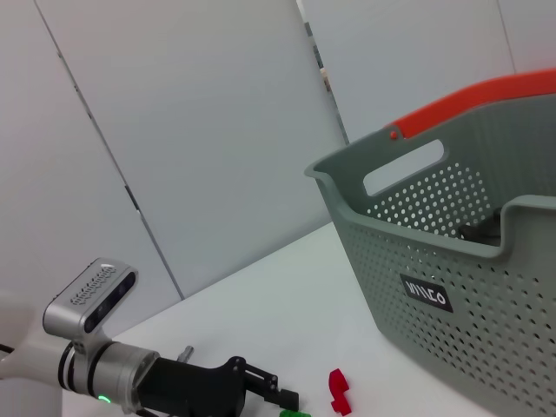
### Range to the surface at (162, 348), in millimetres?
737 mm.

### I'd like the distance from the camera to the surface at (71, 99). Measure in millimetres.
795 mm.

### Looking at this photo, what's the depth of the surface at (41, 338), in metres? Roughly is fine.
0.50 m.

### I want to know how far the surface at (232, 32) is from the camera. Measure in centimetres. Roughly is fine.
86 cm.

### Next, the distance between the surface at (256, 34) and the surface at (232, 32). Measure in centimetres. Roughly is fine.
4 cm.

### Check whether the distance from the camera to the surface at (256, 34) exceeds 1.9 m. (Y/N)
N.

